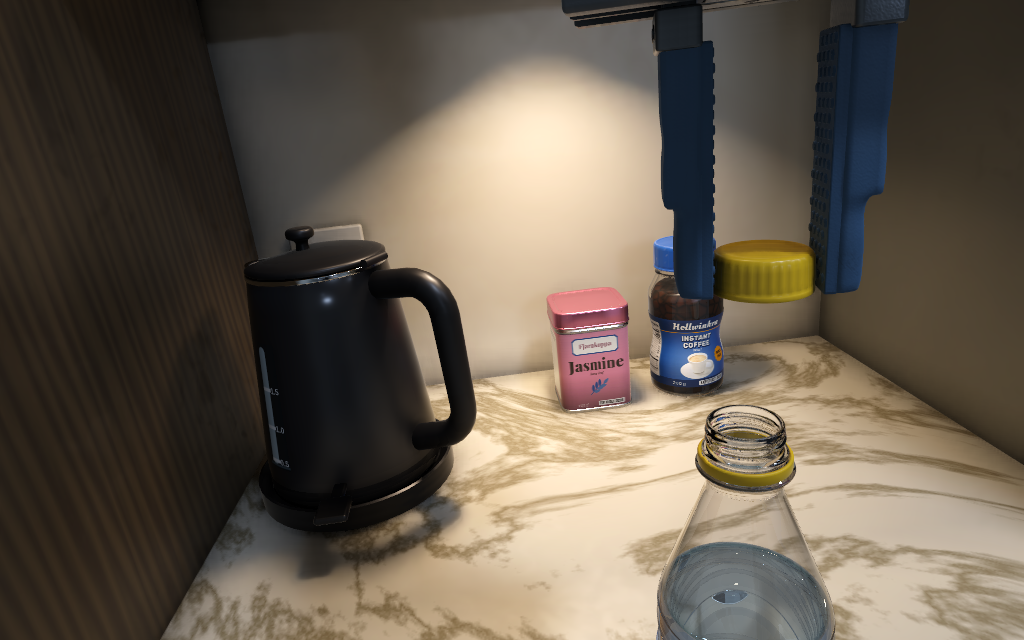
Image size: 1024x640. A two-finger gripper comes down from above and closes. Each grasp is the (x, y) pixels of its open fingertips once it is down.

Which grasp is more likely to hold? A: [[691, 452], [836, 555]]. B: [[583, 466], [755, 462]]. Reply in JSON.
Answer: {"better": "A", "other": "slips"}

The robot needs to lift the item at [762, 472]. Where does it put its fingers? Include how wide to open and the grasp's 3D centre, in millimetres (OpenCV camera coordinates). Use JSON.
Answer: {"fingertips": [[664, 491], [830, 508]], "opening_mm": 55, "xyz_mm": [82, 63, 222]}

